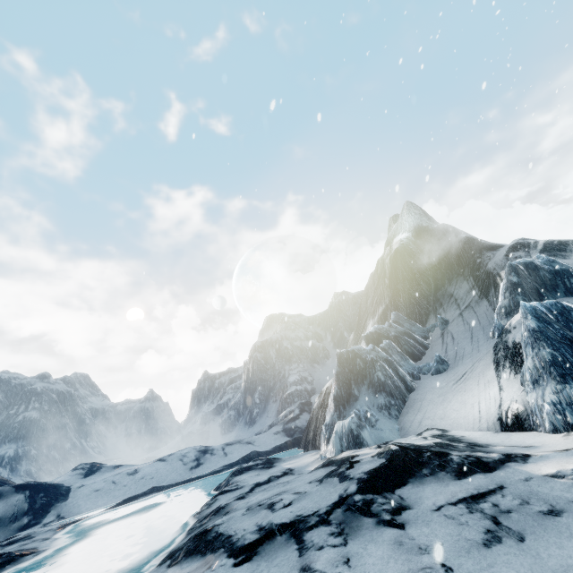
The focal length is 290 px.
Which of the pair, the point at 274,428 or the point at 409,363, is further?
the point at 274,428

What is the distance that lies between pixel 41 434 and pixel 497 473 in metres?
86.0

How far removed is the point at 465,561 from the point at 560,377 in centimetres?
1211

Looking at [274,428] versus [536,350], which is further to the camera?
[274,428]

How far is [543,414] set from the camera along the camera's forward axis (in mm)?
12461

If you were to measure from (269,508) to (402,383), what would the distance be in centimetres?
1650

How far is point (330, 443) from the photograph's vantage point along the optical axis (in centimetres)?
1978

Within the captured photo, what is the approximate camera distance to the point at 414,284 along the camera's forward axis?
39.6m

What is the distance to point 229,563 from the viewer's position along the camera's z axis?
7680mm

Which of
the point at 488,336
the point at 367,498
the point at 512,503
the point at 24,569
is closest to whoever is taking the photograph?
the point at 512,503

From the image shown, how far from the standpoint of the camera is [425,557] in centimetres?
575

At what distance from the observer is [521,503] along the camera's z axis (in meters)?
6.81

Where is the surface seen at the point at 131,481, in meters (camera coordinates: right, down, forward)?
(-17.17, 21.53, 31.67)

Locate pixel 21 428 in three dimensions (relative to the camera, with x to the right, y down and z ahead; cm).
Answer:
(-5814, 3108, 6275)

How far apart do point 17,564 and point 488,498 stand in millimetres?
22984

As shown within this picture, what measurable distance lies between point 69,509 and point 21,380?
70276 millimetres

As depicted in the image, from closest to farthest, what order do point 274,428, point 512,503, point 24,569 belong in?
point 512,503 → point 24,569 → point 274,428

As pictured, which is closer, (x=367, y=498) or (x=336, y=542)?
(x=336, y=542)

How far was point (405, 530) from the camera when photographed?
6.87 metres

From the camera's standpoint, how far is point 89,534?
59.9ft

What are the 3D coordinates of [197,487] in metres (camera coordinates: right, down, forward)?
(-8.10, 18.27, 26.05)

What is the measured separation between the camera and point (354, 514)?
26.3 feet

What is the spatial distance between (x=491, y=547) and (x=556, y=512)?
6.43ft
